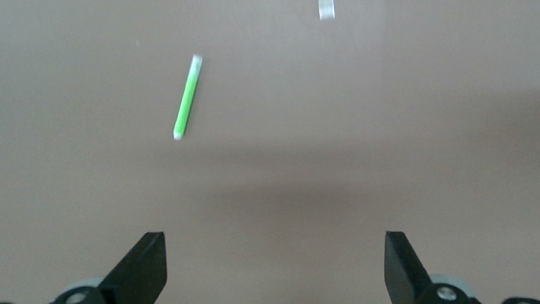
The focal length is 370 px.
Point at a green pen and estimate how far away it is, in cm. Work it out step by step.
Pixel: (195, 66)
Edge pixels: (176, 139), (198, 56)
Apparent size = sqrt((198 - 176)^2 + (139 - 56)^2) = 86 px
Real size: about 13.7 cm
Depth = focal length * real size / apparent size = 370 * 13.7 / 86 = 58.9 cm
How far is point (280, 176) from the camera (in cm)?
60.3
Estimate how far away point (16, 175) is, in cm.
59.8
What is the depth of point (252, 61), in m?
0.587
